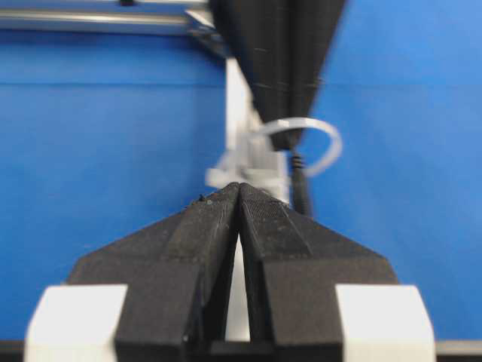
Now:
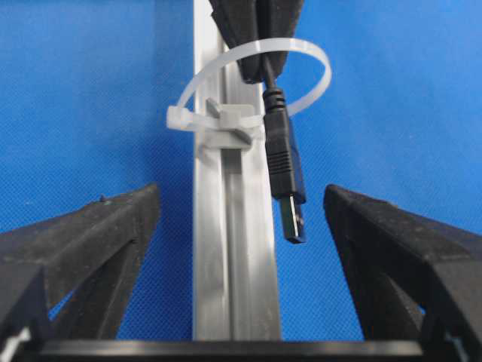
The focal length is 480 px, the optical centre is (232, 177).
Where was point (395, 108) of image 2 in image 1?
[390, 178]
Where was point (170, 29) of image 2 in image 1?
[206, 113]
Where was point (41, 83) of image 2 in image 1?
[102, 153]
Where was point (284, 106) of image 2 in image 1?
[300, 166]
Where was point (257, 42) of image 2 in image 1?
[283, 120]
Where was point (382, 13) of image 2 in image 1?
[378, 103]
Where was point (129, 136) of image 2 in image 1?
[173, 196]
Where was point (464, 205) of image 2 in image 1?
[450, 257]
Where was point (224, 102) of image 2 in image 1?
[252, 167]
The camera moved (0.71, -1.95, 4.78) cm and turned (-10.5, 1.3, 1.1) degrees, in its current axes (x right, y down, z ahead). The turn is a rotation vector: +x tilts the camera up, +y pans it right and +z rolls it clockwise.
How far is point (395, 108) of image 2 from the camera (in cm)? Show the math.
Match in image 1: (390, 178)
Lens distortion: small
With the camera's turn undone = (390, 178) rotated by (10.5, -1.3, -1.1) degrees = (380, 86)
Disparity in y = 86 - 108 = -22 px
Pixels from centre = 86 - 177 = -91 px
Depth = (focal length * move down - pixels from centre * move ahead) / disparity = (480 * (-1.95) - (-91) * 4.78) / (-22) = (-936 - (-434.98)) / (-22) = -501.02 / (-22) = 22.8 cm
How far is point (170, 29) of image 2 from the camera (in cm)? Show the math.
Match in image 1: (206, 113)
Lens distortion: small
With the camera's turn undone = (206, 113) rotated by (10.5, -1.3, -1.1) degrees = (192, 21)
Disparity in x = 192 - 170 = 22 px
Pixels from centre = 192 - 232 = -40 px
Depth = (focal length * move right - pixels from centre * move ahead) / disparity = (480 * 0.71 - (-40) * 4.78) / 22 = (340.8 - (-191.2)) / 22 = 532 / 22 = 24.2 cm
